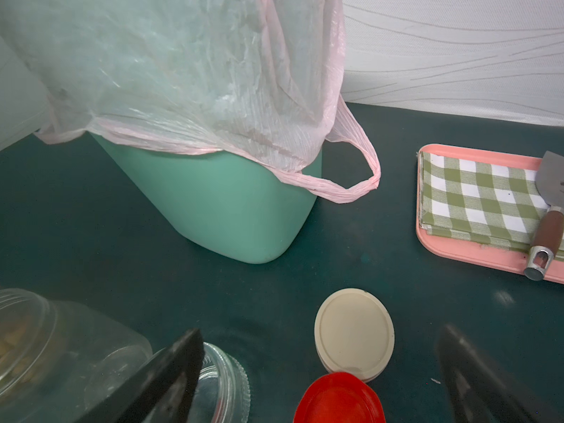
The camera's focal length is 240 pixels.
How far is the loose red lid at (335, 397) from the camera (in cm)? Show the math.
Physical span ≈ 6.4 cm
Endpoints: (302, 397), (378, 397)
Apparent span = 378 - 302 = 76 px
Depth = focal length · physical span / apparent span = 240 · 6.4 / 76 = 20.2 cm
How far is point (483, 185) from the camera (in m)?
0.374
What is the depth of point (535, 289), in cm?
28.0
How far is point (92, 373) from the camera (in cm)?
23.9
